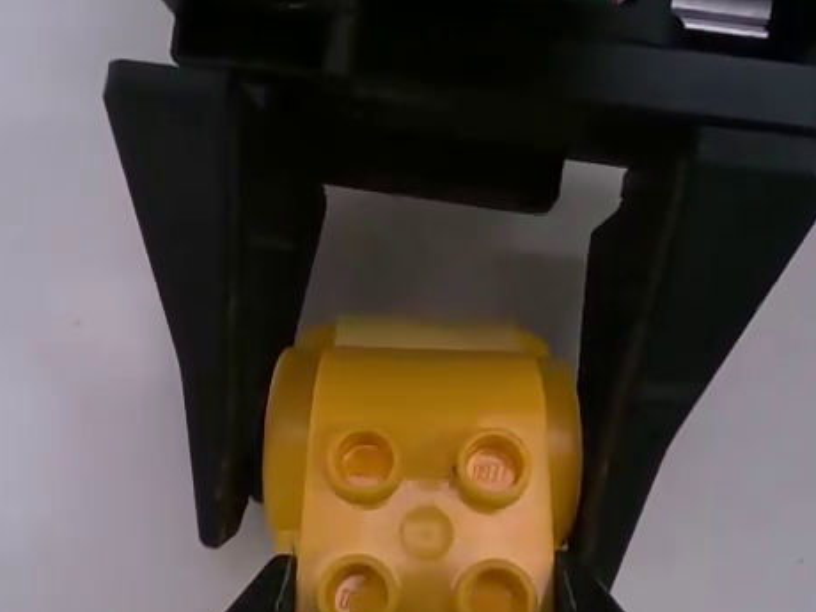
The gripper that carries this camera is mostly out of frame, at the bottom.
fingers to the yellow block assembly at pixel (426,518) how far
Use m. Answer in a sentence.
The distance from the fingertips to the yellow block assembly at pixel (426,518) is 0.013 m.
